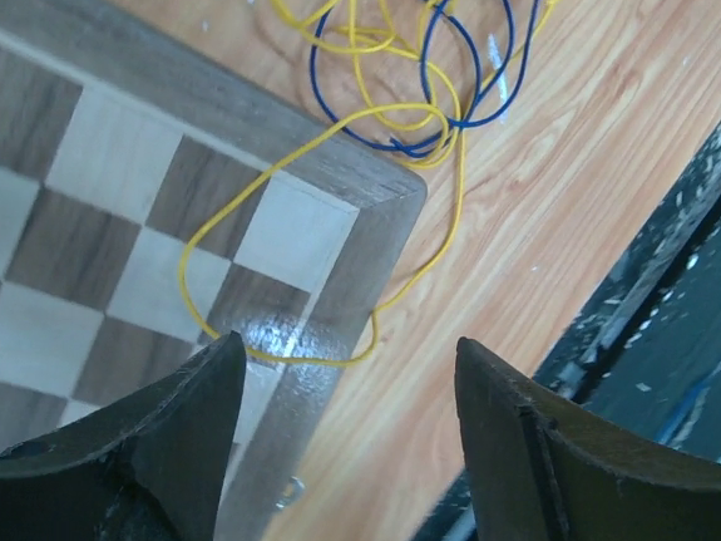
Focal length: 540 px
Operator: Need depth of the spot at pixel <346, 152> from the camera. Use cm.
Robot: About 18.4 cm.
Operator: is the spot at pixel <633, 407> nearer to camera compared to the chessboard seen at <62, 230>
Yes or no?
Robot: No.
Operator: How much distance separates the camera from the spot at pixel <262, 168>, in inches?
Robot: About 6.9 in.
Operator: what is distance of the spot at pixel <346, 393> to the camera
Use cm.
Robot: About 23.5 cm.
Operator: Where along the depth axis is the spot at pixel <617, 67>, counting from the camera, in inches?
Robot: About 9.5 in.
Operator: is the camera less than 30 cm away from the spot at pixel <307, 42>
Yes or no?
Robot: Yes.
